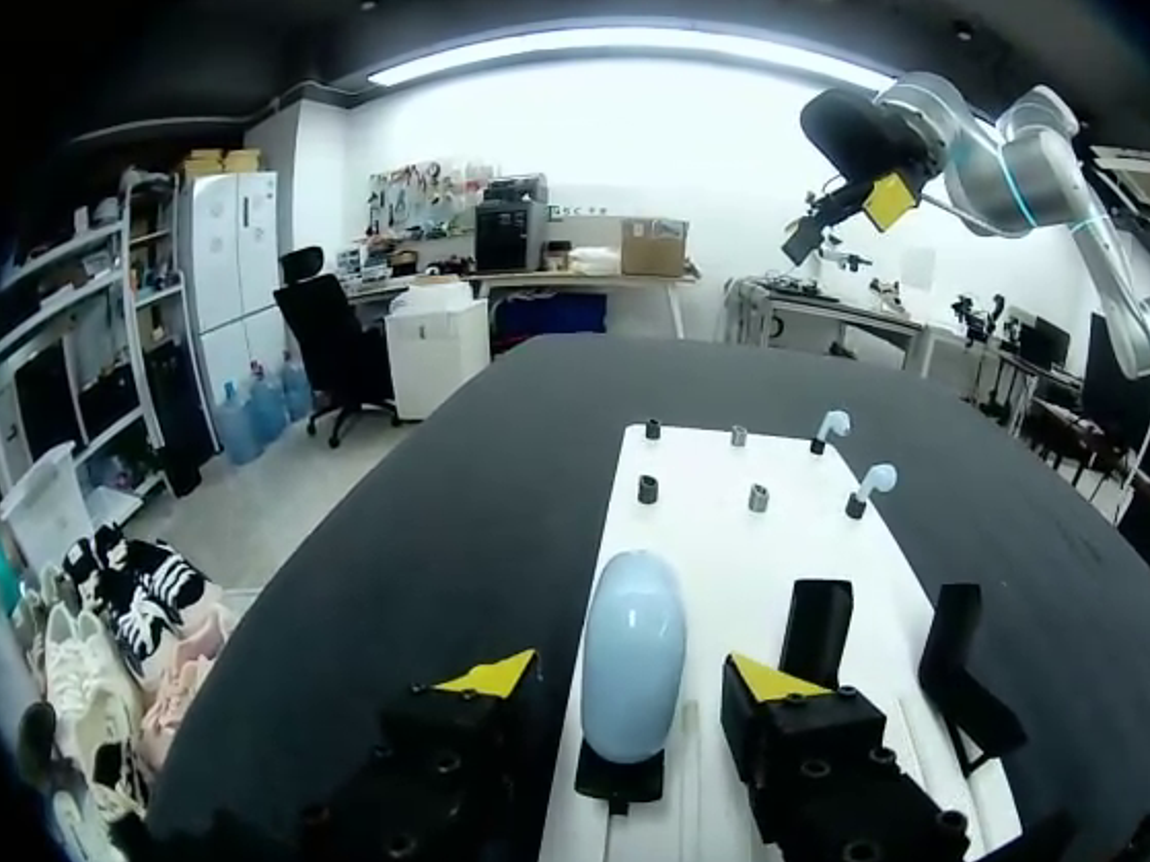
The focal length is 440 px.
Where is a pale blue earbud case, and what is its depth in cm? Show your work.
Location: (630, 634)
Edges: (583, 657), (686, 657)
Apparent size = 686 − 583 = 103 px
Actual size ≈ 2.2 cm
Distance = focal length × actual size / apparent size = 440 × 2.2 / 103 = 9.4 cm
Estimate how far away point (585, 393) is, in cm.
40.3
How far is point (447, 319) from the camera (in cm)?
182.1
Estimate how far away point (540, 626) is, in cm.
16.8
